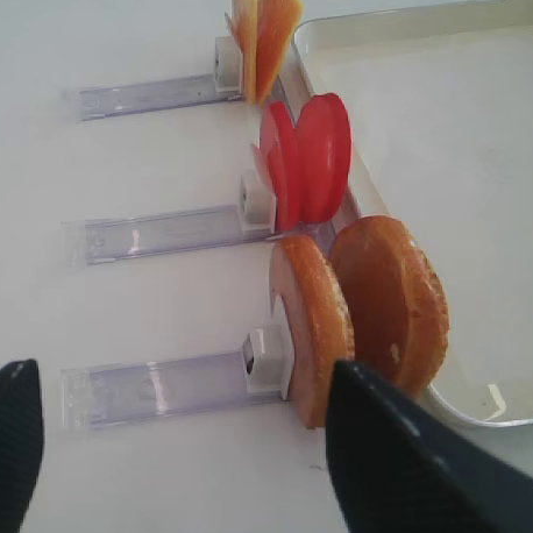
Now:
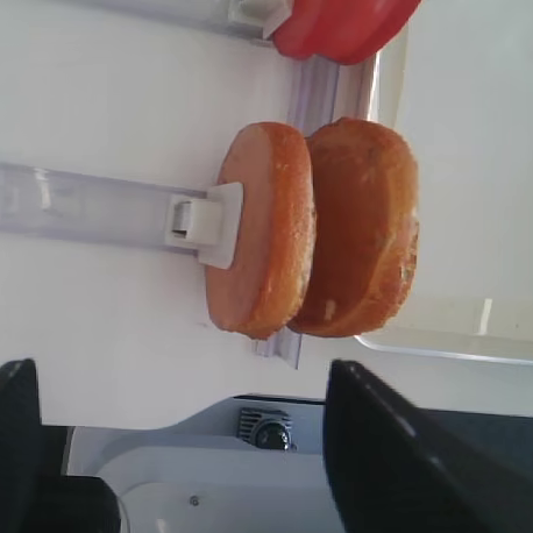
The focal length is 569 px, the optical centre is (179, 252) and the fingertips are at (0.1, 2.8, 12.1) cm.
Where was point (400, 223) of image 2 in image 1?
[404, 251]
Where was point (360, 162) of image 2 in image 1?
[360, 241]
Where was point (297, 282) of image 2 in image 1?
[336, 311]
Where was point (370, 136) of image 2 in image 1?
[360, 224]
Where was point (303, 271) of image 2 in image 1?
[338, 303]
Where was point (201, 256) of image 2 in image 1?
[282, 388]
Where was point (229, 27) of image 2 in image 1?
[246, 236]
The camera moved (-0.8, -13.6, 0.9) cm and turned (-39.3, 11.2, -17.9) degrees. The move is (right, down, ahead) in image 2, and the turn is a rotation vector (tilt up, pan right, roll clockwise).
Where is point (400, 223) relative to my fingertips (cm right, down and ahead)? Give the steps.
Same point in image 1: (404, 251)
Lens distortion: small
Without the rotation = (404, 251) rotated by (39.3, -11.2, 17.9) degrees = (373, -117)
Disparity in y = -117 - 223 = -340 px
Pixels from centre = -117 - 252 = -369 px
Depth = (focal length · move down - pixels from centre · move ahead) / disparity = (569 · (-13.6) - (-369) · 0.9) / (-340) = (-7738.4 - (-332.1)) / (-340) = -7406.3 / (-340) = 21.8 cm
Right of the camera = (x - centre x) · depth / focal length = (400 - 179) · 21.8 / 569 = 8.5 cm
Down from the camera = (y - centre y) · depth / focal length = (223 - 252) · 21.8 / 569 = -1.1 cm
Offset = (right, down, depth) - fingertips = (8.5, -1.1, 21.8) - (0.1, 2.8, 12.1) = (8.4, -3.9, 9.7) cm
Between the fingers? no
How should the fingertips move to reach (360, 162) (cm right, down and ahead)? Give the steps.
Same point in image 1: (360, 241)
Lens distortion: small
Without the rotation = (360, 241) rotated by (39.3, -11.2, 17.9) degrees = (336, -152)
Disparity in y = -152 - 162 = -314 px
Pixels from centre = -152 - 252 = -404 px
Depth = (focal length · move down - pixels from centre · move ahead) / disparity = (569 · (-13.6) - (-404) · 0.9) / (-314) = (-7738.4 - (-363.6)) / (-314) = -7374.8 / (-314) = 23.5 cm
Right of the camera = (x - centre x) · depth / focal length = (360 - 179) · 23.5 / 569 = 7.5 cm
Down from the camera = (y - centre y) · depth / focal length = (162 - 252) · 23.5 / 569 = -3.7 cm
Offset = (right, down, depth) - fingertips = (7.5, -3.7, 23.5) - (0.1, 2.8, 12.1) = (7.4, -6.5, 11.4) cm
Between the fingers? no
